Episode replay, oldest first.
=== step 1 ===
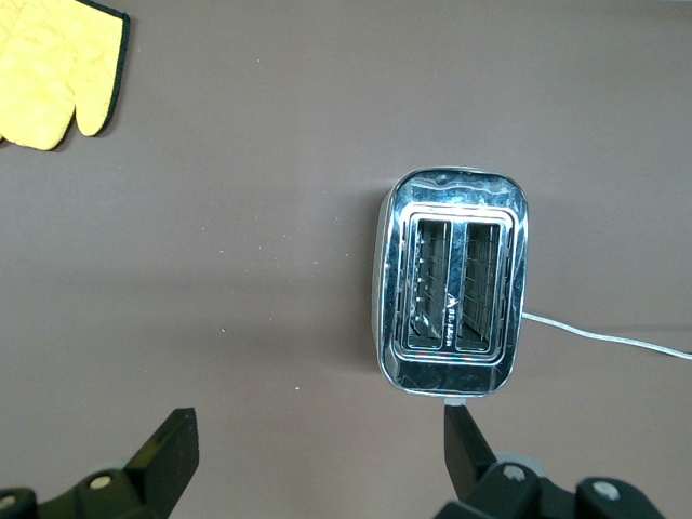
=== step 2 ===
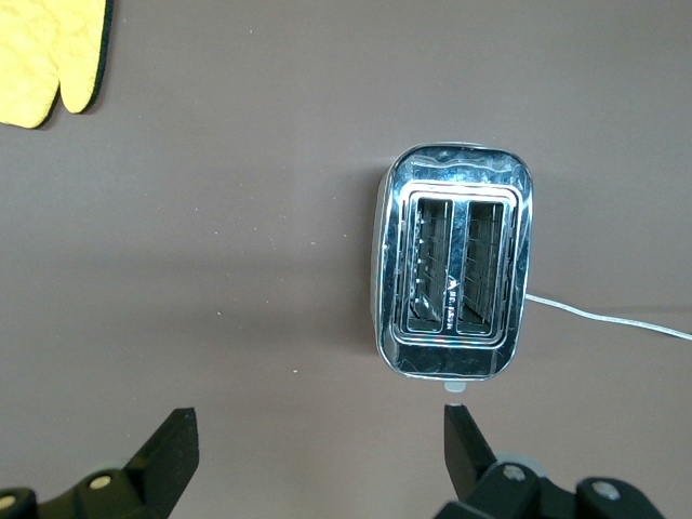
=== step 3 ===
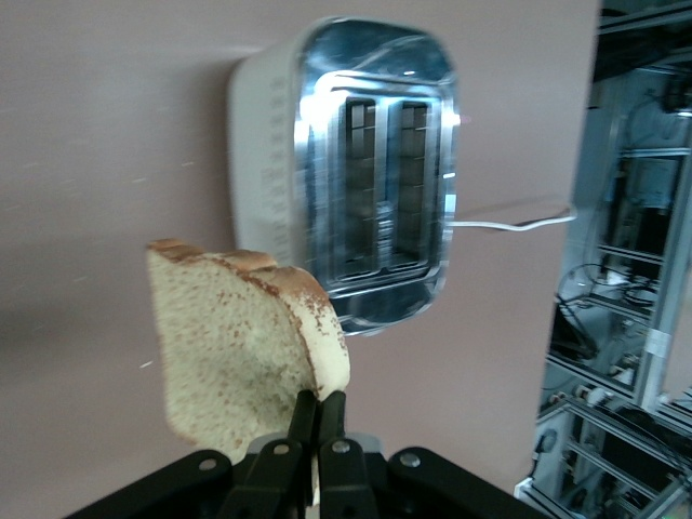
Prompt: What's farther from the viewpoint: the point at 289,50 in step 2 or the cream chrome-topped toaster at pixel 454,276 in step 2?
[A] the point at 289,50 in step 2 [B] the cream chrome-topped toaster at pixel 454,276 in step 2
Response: [A] the point at 289,50 in step 2

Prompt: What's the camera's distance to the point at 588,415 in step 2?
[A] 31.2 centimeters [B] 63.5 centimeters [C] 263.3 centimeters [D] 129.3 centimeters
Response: [B] 63.5 centimeters

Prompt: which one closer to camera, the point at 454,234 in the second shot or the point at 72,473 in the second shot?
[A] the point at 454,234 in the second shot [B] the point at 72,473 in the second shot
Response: [A] the point at 454,234 in the second shot

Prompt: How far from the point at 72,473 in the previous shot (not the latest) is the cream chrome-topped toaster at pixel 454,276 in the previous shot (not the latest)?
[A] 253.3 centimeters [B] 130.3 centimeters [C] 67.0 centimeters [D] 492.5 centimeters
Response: [C] 67.0 centimeters

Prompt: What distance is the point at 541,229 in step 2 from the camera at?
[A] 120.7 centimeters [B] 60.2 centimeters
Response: [B] 60.2 centimeters

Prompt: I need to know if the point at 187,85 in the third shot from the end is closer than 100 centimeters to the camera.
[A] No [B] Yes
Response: [B] Yes

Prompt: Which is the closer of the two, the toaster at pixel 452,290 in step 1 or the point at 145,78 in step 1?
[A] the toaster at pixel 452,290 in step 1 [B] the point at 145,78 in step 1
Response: [A] the toaster at pixel 452,290 in step 1

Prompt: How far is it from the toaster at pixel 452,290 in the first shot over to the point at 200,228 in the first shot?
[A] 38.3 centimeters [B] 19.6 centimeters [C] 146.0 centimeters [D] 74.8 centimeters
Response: [A] 38.3 centimeters

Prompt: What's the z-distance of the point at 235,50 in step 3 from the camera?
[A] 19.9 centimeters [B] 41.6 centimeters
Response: [B] 41.6 centimeters

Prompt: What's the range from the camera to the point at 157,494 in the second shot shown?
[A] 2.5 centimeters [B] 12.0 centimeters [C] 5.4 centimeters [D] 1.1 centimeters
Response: [B] 12.0 centimeters

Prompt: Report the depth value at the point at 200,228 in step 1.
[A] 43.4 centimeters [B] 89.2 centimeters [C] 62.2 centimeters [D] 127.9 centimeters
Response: [C] 62.2 centimeters

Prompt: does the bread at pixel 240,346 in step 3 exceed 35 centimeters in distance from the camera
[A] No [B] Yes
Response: [A] No

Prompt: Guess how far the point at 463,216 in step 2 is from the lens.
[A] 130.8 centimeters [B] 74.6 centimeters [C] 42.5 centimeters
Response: [C] 42.5 centimeters

